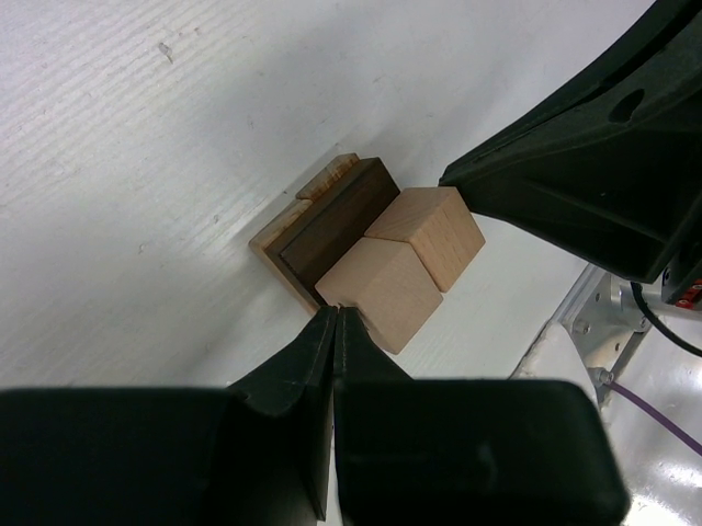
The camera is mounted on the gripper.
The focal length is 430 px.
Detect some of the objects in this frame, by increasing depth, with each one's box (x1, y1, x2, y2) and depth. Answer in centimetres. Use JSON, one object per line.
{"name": "light wooden cube", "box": [316, 238, 443, 354], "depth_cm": 16.7}
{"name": "dark brown wooden block", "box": [264, 158, 399, 305], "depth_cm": 18.0}
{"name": "wooden board", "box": [249, 199, 318, 313], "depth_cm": 18.3}
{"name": "wooden board", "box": [296, 153, 360, 202], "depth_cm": 19.6}

